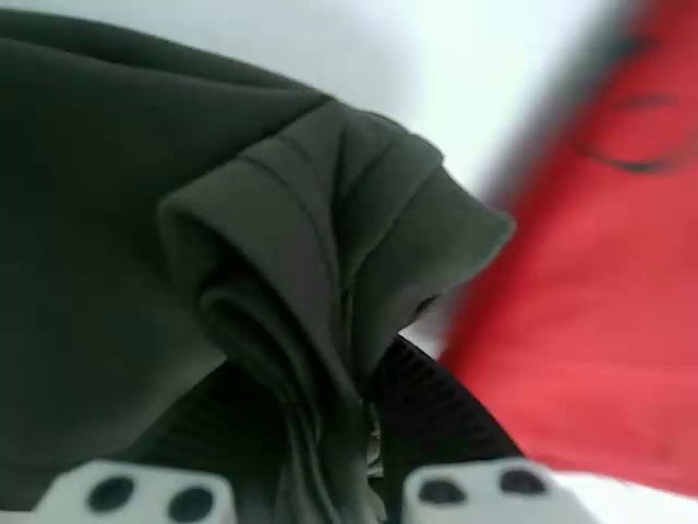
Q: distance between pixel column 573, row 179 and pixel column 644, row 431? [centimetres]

Roughly 8.1 cm in a straight line.

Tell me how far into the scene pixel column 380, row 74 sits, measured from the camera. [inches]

4.7 in.

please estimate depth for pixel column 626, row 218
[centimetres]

About 11.8 cm from the camera.

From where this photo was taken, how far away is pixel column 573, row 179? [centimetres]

Estimated at 11.7 cm.

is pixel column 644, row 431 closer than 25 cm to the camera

yes

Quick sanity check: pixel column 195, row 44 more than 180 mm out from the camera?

no

